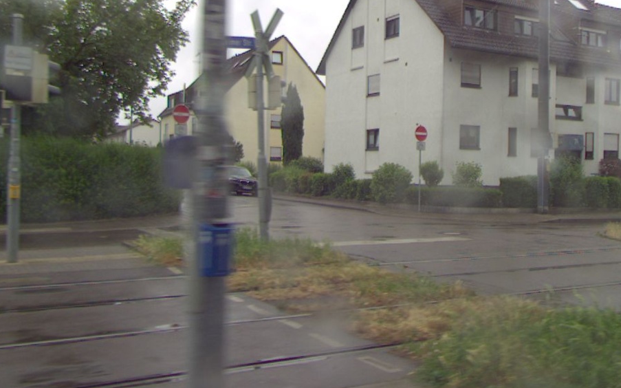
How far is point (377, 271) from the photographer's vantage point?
982 centimetres

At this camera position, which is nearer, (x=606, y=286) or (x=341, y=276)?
(x=606, y=286)

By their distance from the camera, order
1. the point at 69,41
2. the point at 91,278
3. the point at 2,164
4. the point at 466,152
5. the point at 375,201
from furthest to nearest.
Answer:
the point at 466,152 → the point at 375,201 → the point at 69,41 → the point at 2,164 → the point at 91,278

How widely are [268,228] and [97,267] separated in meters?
3.59

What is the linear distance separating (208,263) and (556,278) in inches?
203

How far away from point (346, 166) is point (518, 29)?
11504 millimetres

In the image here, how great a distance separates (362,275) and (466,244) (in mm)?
5527

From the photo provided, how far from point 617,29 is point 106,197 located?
97.3 ft

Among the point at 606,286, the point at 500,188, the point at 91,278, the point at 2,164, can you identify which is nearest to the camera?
the point at 606,286

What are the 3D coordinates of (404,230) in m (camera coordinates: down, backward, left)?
(1.37, -26.58, -3.70)

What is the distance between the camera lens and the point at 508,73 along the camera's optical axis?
3202 centimetres

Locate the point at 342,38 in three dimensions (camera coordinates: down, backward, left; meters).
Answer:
(-8.39, -37.81, -1.87)

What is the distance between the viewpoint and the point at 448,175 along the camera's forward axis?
30653mm

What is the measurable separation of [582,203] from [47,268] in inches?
912

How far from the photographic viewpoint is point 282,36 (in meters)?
2.65

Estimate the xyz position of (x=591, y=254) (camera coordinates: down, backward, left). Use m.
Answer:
(1.07, -12.39, -5.22)

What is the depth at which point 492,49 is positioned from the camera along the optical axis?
30571 mm

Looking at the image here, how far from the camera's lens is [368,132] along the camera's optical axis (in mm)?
35930

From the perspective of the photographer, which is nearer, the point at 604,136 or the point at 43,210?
the point at 43,210

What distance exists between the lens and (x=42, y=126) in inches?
723

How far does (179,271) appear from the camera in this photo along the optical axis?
32.7ft

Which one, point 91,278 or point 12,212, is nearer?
point 91,278

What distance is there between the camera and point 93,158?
60.5 feet
